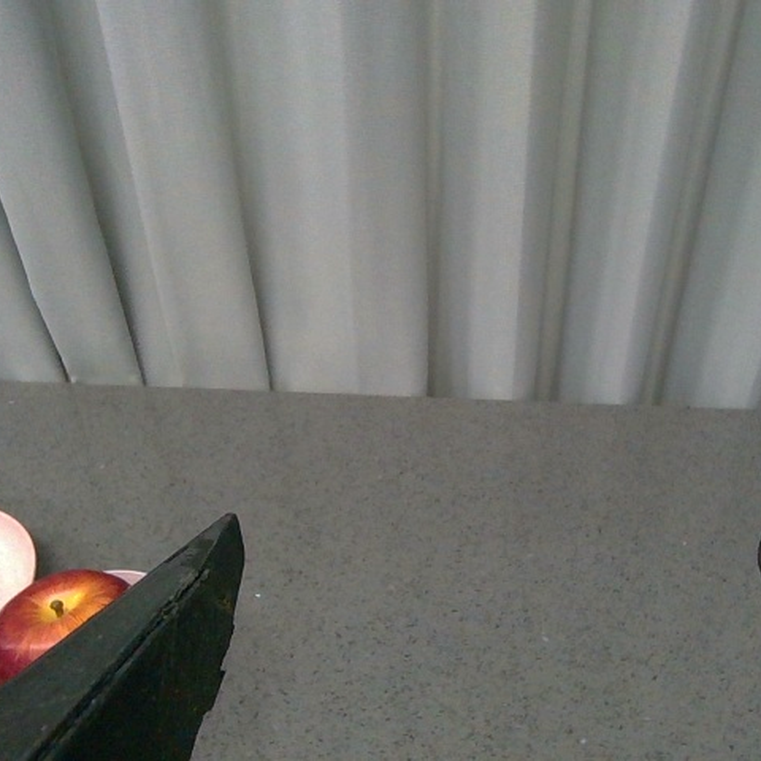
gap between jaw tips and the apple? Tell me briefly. The apple is 321 mm away.
